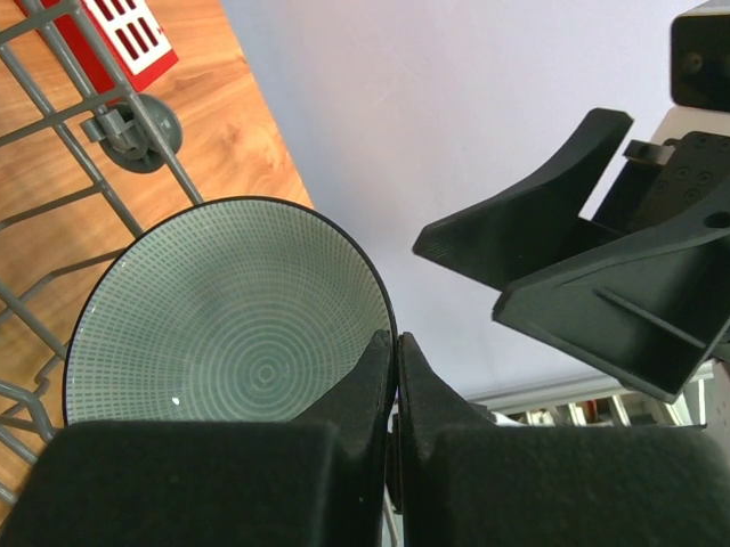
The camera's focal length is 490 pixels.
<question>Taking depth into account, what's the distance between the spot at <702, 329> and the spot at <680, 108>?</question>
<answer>11.7 cm</answer>
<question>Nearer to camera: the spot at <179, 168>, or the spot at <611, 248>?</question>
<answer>the spot at <611, 248></answer>
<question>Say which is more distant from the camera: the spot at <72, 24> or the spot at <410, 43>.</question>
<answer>the spot at <410, 43></answer>
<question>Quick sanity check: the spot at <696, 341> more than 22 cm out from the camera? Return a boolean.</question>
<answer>false</answer>
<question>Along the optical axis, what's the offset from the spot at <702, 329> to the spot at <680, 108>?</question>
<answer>5.7 cm</answer>
